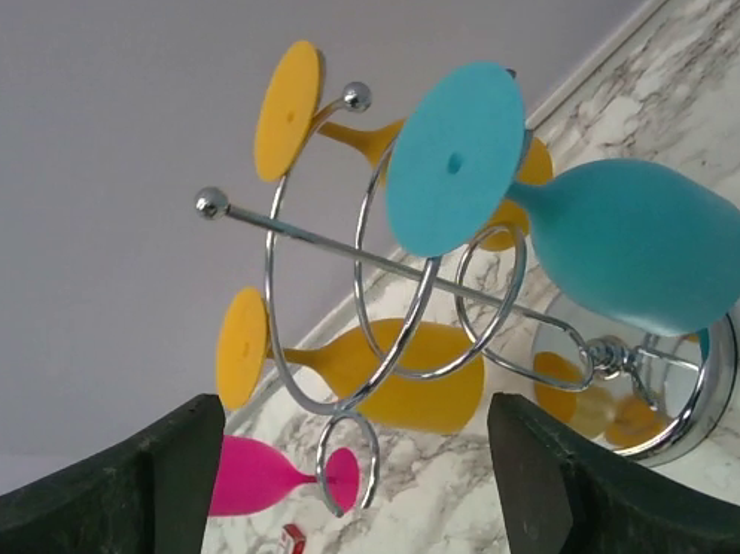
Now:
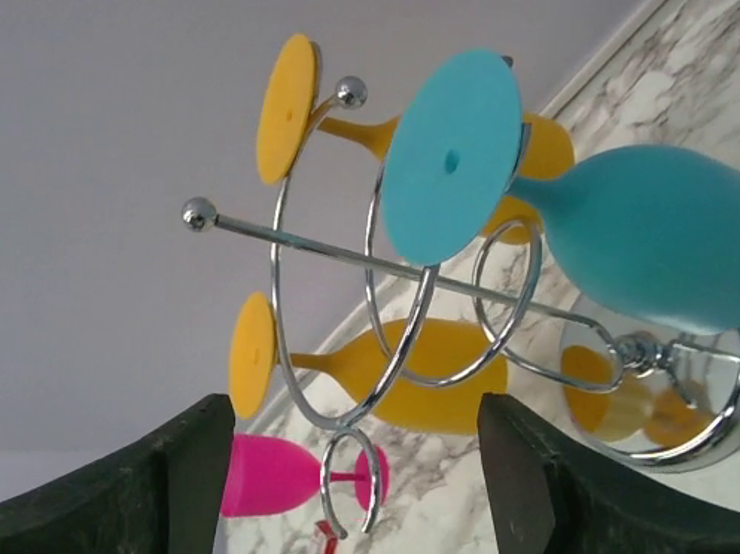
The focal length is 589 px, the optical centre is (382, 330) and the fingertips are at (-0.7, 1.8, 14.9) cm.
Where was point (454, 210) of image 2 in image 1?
[455, 208]
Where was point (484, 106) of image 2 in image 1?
[492, 111]
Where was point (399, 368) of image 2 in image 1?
[396, 359]
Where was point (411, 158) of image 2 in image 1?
[415, 159]
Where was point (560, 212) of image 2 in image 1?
[549, 216]
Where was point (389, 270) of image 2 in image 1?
[380, 265]
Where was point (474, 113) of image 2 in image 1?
[482, 118]
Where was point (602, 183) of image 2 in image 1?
[588, 191]
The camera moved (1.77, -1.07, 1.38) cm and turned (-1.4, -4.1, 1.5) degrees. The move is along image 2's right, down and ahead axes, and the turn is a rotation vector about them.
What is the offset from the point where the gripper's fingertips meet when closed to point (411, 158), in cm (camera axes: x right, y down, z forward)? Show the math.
In image 1: (415, 159)
Lens distortion: small
With the camera's turn undone = (415, 159) rotated by (1.4, 4.1, -1.5) degrees = (453, 141)
Disparity in x = 453 - 411 = 42 px
Pixels from centre = 453 - 382 = 71 px
Depth = (focal length * move right - pixels from centre * move ahead) / disparity = (589 * 1.77 - 71 * 1.38) / 42 = (1042.53 - 97.98) / 42 = 944.55 / 42 = 22.5 cm
Right of the camera = (x - centre x) * depth / focal length = (411 - 382) * 22.5 / 589 = 1.1 cm
Down from the camera = (y - centre y) * depth / focal length = (158 - 330) * 22.5 / 589 = -6.6 cm
Offset = (right, down, depth) - fingertips = (1.1, -6.6, 22.5) - (-0.7, 1.8, 14.9) = (1.8, -8.4, 7.6) cm
Between the fingers? no
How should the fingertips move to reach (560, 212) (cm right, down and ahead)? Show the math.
In image 1: (549, 216)
Lens distortion: small
With the camera's turn undone = (549, 216) rotated by (1.4, 4.1, -1.5) degrees = (593, 193)
Disparity in x = 593 - 560 = 33 px
Pixels from centre = 593 - 382 = 211 px
Depth = (focal length * move right - pixels from centre * move ahead) / disparity = (589 * 1.77 - 211 * 1.38) / 33 = (1042.53 - 291.18) / 33 = 751.35 / 33 = 22.8 cm
Right of the camera = (x - centre x) * depth / focal length = (560 - 382) * 22.8 / 589 = 6.9 cm
Down from the camera = (y - centre y) * depth / focal length = (212 - 330) * 22.8 / 589 = -4.6 cm
Offset = (right, down, depth) - fingertips = (6.9, -4.6, 22.8) - (-0.7, 1.8, 14.9) = (7.6, -6.4, 7.9) cm
Between the fingers? no
